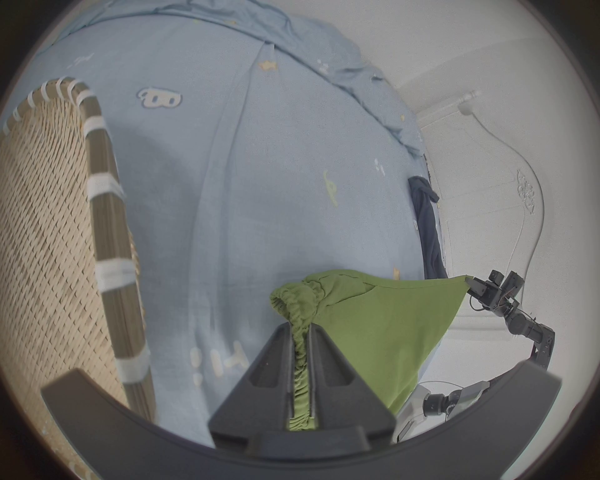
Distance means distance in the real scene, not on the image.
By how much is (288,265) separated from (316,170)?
12.8cm

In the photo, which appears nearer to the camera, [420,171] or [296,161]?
[296,161]

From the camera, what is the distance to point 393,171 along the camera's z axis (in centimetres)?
38.7

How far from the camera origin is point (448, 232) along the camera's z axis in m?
0.715

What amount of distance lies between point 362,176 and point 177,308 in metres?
0.314

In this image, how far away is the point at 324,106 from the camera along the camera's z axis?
0.249 metres

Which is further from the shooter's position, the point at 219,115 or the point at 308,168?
the point at 308,168

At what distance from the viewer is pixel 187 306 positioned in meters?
0.100

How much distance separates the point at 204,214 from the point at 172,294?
66mm

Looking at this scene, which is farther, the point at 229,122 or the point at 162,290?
the point at 229,122

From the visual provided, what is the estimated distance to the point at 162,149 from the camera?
100mm

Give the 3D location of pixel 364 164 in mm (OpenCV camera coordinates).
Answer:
(125, -148, 285)

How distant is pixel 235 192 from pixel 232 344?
131 millimetres

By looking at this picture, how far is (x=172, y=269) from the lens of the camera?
0.099 meters

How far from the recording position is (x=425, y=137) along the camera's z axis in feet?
2.656

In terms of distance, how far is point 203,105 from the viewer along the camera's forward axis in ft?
0.406

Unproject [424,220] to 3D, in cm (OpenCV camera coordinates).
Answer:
(38.2, -6.0, 42.0)

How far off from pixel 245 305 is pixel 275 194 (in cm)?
10.9

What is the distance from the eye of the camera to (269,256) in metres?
0.147

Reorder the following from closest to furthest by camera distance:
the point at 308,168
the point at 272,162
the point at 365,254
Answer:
the point at 272,162
the point at 308,168
the point at 365,254

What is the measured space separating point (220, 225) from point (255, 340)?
103 millimetres

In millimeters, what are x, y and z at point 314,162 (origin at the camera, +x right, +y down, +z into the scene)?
(19, -103, 202)

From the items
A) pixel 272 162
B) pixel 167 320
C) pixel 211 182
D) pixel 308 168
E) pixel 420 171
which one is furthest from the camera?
pixel 420 171
